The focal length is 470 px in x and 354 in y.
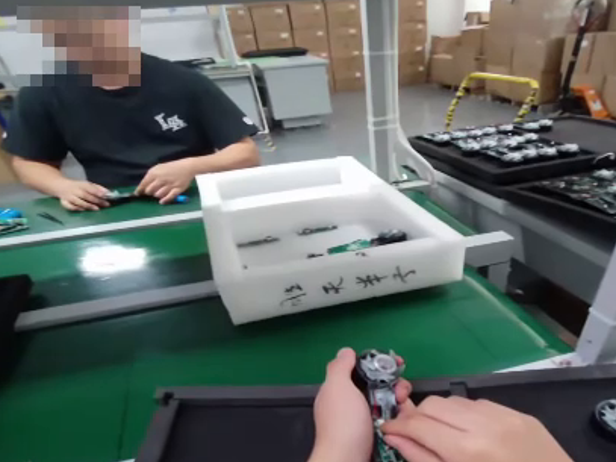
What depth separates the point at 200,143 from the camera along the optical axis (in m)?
1.263

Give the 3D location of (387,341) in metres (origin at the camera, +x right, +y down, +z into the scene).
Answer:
(0.106, 0.194, 0.598)

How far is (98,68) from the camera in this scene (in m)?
1.143

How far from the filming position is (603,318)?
41.5 cm

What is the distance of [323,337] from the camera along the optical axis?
2.017ft

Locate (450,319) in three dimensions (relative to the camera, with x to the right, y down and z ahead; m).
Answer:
(0.196, 0.159, 0.612)

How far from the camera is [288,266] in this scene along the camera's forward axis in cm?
58.9

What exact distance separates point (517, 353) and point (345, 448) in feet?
1.032

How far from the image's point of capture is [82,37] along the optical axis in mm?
1117

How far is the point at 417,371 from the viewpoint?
0.531 meters

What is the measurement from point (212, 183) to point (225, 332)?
0.426m

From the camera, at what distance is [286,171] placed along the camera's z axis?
101.6cm

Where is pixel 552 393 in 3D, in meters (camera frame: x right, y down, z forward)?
(0.227, 0.198, 0.391)

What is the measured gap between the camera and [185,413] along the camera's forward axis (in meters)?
0.419
